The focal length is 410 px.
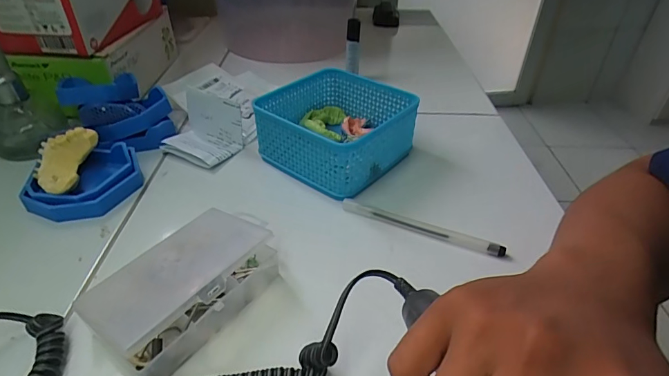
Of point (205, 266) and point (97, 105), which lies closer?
point (205, 266)

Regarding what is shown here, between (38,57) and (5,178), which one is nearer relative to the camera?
(5,178)

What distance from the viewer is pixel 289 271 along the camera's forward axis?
31.7 centimetres

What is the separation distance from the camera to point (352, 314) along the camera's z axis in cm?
28.7

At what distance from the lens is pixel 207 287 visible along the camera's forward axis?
0.824 feet

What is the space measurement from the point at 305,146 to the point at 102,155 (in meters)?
0.20

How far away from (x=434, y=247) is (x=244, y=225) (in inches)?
6.18

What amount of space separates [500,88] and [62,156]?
2.02 metres

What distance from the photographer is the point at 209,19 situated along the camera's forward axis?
30.67 inches

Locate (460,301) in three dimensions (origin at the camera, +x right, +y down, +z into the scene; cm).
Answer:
(5.1, 4.6, 16.3)

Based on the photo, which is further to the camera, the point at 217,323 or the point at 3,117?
the point at 3,117

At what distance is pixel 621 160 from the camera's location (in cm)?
196.8

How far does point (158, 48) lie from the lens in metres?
0.58

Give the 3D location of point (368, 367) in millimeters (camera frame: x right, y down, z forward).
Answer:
(21, 113, 256)

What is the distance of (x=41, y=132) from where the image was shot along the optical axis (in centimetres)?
43.9

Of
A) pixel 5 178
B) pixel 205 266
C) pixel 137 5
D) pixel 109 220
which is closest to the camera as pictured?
pixel 205 266

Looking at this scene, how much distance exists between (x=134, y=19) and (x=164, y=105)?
152 millimetres

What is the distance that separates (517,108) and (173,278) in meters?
2.16

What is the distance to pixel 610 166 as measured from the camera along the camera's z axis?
1.97 meters

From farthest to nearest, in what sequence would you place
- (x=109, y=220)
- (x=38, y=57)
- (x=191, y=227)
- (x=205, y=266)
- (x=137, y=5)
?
(x=137, y=5), (x=38, y=57), (x=109, y=220), (x=191, y=227), (x=205, y=266)

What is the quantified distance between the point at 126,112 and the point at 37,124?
0.11m

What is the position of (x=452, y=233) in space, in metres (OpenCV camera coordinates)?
(0.099, 0.039, 0.342)

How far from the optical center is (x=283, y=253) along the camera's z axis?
32.8 centimetres
